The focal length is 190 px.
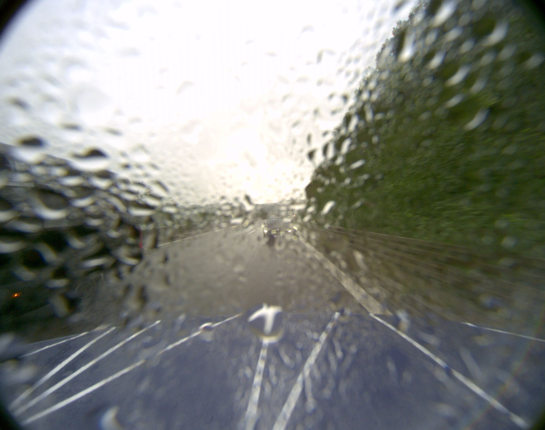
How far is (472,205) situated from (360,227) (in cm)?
481

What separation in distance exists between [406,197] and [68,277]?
28.4ft

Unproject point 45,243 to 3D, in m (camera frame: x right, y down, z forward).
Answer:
(-3.32, 0.39, 2.79)

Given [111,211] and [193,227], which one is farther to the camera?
[193,227]

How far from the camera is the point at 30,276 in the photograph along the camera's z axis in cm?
255

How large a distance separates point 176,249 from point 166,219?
22795 mm

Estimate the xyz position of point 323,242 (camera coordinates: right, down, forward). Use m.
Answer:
(2.58, 1.29, 9.92)

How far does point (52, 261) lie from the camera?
2.86 m

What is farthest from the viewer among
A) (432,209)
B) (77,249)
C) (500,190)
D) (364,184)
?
(364,184)

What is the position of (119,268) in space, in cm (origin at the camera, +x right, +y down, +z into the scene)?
(-326, 108, 406)

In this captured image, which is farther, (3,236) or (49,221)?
(49,221)

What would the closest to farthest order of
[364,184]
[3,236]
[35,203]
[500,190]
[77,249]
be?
[3,236] → [35,203] → [77,249] → [500,190] → [364,184]

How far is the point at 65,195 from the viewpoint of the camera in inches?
122

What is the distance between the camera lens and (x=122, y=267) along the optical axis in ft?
13.5

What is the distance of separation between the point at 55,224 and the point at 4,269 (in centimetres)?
84

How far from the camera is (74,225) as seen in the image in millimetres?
3209

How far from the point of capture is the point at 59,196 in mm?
3047

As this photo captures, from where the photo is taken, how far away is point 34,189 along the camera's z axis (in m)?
2.70

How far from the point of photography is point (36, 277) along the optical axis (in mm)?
2593

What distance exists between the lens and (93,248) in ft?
11.2

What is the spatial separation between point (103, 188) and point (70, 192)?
0.71 meters

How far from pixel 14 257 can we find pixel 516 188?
867cm

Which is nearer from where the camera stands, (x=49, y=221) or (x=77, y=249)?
(x=49, y=221)
